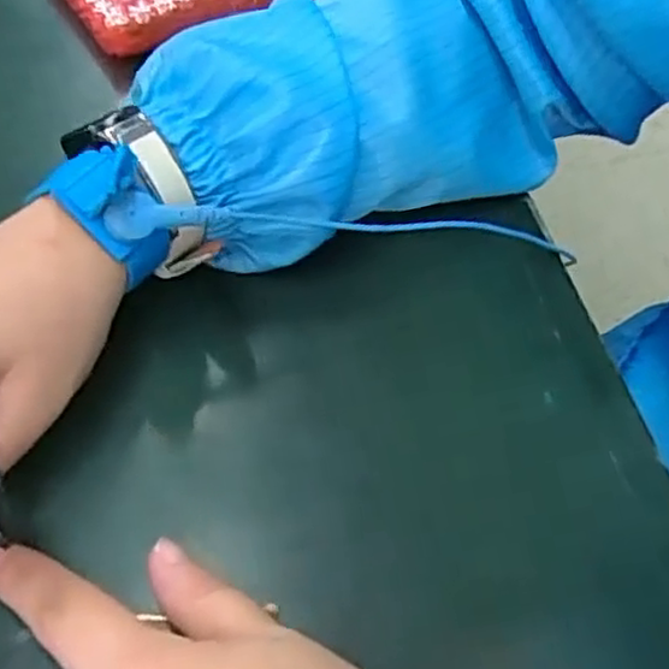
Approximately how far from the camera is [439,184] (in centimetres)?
31.4

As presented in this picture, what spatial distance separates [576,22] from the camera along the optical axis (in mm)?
285

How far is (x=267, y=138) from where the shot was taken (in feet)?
0.896

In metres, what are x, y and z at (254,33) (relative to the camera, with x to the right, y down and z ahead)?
(-0.029, -0.109, 0.284)

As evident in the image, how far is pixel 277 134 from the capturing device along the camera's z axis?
273 millimetres

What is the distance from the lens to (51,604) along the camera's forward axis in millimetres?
224

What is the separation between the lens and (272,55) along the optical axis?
0.908 feet

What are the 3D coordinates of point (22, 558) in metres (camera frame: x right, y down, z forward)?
(-0.088, 0.062, 0.243)

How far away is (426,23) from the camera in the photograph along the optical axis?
0.298 metres

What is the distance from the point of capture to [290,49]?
0.280 metres

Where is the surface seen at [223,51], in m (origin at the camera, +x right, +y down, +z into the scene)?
(-0.039, -0.100, 0.277)

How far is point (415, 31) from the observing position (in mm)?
296
